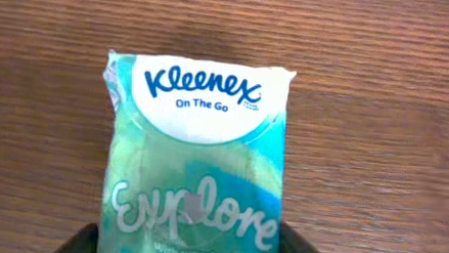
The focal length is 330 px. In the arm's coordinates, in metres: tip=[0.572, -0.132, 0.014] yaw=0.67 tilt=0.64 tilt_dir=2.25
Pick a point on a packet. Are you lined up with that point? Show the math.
Packet: at (188, 250)
Spot straight below the gripper: (184, 240)
Error right in the picture ~ 0.000 m
Error up in the picture ~ 0.000 m
Picture right, in the arm's axes = (cos(yaw), sin(yaw)) = (cos(0.67), sin(0.67)) = (0.784, 0.621)
Picture up, in the arm's axes = (-sin(yaw), cos(yaw)) = (-0.621, 0.784)
Move = error right * picture right + error up * picture up = 0.000 * (0.784, 0.621) + 0.000 * (-0.621, 0.784) = (0.000, 0.000) m
Goal = tip + move = (0.572, -0.132) + (0.000, 0.000) = (0.572, -0.132) m
Length of the move = sqrt(0.000**2 + 0.000**2) = 0.000 m
Lined up (within 0.02 m)? 0.000 < 0.02, so yes
